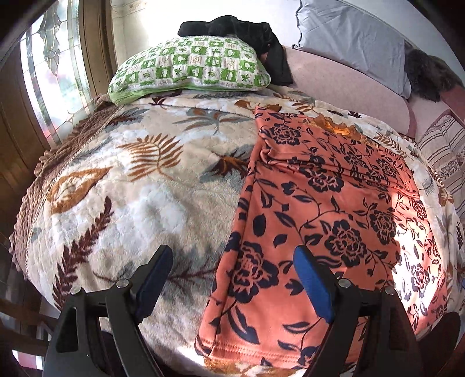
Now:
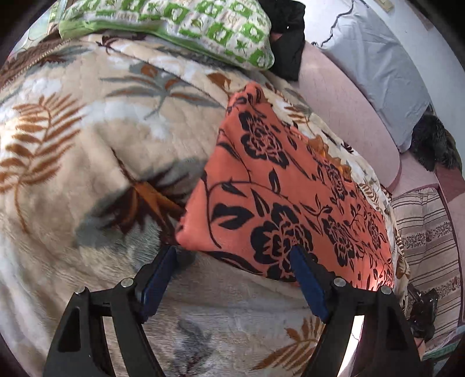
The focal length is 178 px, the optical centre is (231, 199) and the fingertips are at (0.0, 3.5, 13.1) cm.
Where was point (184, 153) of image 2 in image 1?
[240, 144]
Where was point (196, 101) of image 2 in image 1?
[235, 120]
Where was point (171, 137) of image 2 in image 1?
[231, 139]
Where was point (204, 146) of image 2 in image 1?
[249, 140]
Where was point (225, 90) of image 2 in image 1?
[249, 108]
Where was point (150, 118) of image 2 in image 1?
[216, 134]
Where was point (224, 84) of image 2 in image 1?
[246, 105]
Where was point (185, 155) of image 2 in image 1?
[240, 144]
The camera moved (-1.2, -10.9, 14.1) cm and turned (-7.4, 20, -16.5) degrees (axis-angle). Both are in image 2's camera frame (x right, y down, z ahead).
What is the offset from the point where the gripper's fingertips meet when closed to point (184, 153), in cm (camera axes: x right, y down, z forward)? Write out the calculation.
Match in image 1: (240, 144)
Lens distortion: small
Corrected for the turn = (240, 144) rotated by (7.4, -20, 16.5) degrees = (196, 112)
Disparity in y = 112 - 153 = -41 px
Pixels from centre = 112 - 199 = -87 px
Depth = (focal length · move down - pixels from centre · move ahead) / disparity = (178 · (-10.9) - (-87) · 14.1) / (-41) = (-1940.2 - (-1226.7)) / (-41) = -713.5 / (-41) = 17.4 cm
Right of the camera ≈ -4.8 cm
Down from the camera ≈ -4.7 cm
Offset = (right, down, depth) - fingertips = (-4.8, -4.7, 17.4) - (0.0, 3.5, 13.1) = (-4.8, -8.2, 4.3) cm
Between the fingers? no
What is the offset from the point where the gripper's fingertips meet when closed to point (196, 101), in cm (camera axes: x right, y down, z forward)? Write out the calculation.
Match in image 1: (235, 120)
Lens distortion: too large to triangulate
Depth ≈ 21.2 cm
Right of the camera ≈ -4.8 cm
Down from the camera ≈ -13.3 cm
Offset = (right, down, depth) - fingertips = (-4.8, -13.3, 21.2) - (0.0, 3.5, 13.1) = (-4.8, -16.8, 8.1) cm
Between the fingers? no
